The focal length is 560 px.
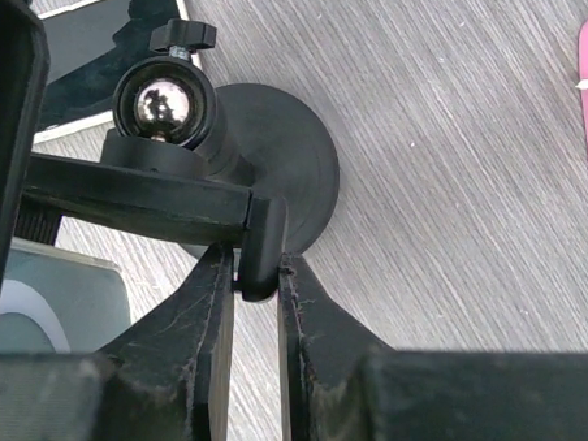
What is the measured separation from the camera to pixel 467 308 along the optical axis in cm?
34.0

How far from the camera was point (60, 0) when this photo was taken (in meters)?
0.350

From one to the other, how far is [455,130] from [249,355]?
7.26 inches

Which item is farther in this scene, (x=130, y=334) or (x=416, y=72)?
(x=416, y=72)

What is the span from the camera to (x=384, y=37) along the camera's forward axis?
1.122 feet

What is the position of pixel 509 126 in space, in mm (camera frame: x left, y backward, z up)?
(-128, -339, 56)

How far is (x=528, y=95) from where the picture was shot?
338mm

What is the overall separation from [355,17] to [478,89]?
0.086 meters

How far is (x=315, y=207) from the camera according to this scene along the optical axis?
1.116 ft

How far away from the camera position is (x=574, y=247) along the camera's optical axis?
0.337m

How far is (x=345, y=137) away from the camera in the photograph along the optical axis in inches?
13.50

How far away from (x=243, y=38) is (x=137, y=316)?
18.5cm

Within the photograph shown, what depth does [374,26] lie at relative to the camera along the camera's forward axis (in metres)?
0.342

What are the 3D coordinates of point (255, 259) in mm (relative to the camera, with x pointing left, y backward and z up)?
(9, -125, -9)

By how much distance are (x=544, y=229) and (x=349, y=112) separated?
0.134 meters

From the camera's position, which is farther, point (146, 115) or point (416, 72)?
point (416, 72)

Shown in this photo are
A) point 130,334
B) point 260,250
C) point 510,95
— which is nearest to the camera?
point 130,334

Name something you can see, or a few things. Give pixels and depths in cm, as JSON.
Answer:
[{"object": "phone stand", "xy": [155, 197], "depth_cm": 12.8}]
